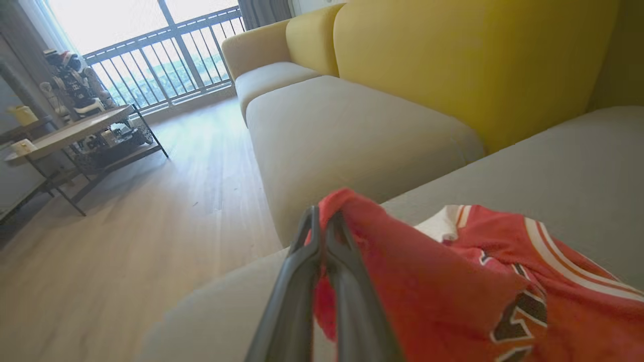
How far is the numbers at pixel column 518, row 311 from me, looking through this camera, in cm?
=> About 17.7 centimetres from the camera.
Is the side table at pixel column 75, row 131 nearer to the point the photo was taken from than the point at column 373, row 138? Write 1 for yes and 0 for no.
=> 0
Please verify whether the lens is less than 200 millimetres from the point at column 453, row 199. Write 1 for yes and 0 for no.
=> 0
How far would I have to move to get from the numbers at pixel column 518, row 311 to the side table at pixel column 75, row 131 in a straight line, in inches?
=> ~82.0 inches
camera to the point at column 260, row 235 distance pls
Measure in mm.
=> Looks like 1013 millimetres.
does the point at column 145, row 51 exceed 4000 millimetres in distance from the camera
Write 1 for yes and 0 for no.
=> 0
